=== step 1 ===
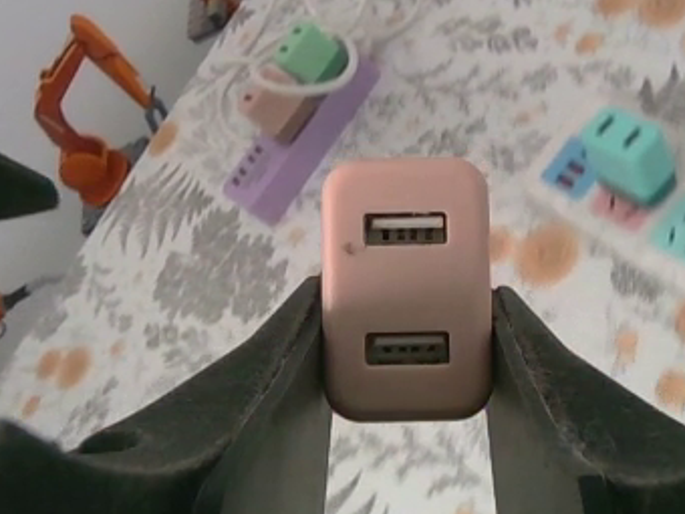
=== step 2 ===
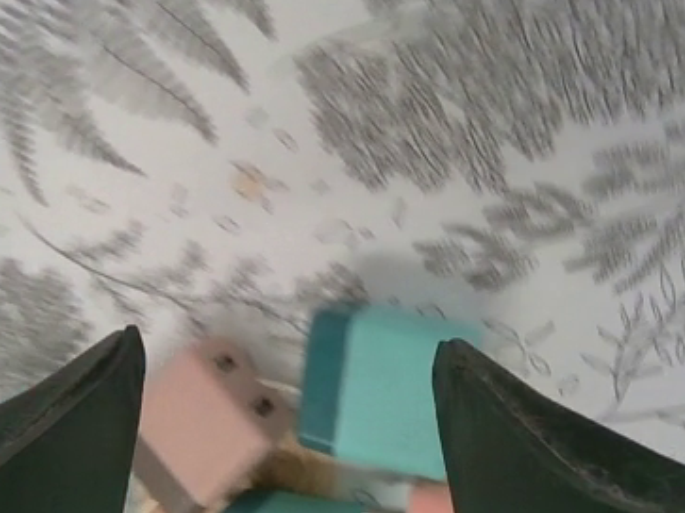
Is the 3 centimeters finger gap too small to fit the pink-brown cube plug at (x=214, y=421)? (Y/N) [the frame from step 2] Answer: Y
